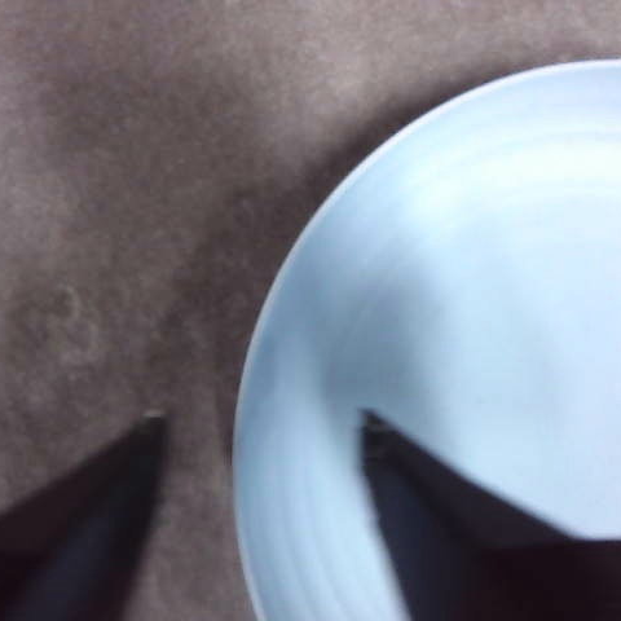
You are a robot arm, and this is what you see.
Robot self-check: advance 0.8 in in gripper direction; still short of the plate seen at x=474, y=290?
yes
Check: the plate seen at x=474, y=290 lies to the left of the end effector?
no
